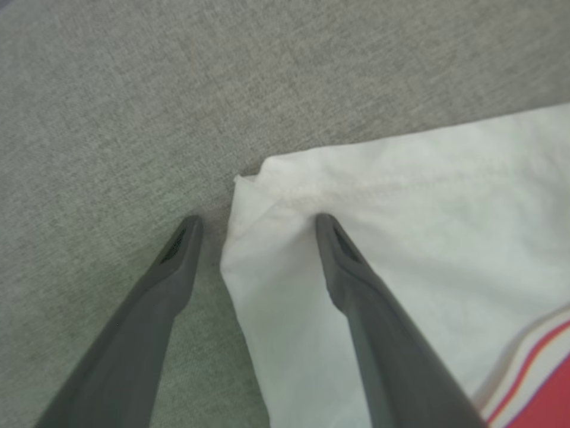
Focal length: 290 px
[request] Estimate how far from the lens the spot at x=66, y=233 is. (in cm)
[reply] 8.7 cm
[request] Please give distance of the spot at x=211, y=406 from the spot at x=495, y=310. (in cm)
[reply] 10.0 cm
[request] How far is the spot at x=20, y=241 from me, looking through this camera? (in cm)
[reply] 8.6 cm
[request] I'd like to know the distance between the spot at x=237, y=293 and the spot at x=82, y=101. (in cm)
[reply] 8.1 cm
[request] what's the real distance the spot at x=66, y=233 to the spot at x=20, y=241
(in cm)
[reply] 1.7 cm
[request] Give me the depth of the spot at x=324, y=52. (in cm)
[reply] 9.0 cm
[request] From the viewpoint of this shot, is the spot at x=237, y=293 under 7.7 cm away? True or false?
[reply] false
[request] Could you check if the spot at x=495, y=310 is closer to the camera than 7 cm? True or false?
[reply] false
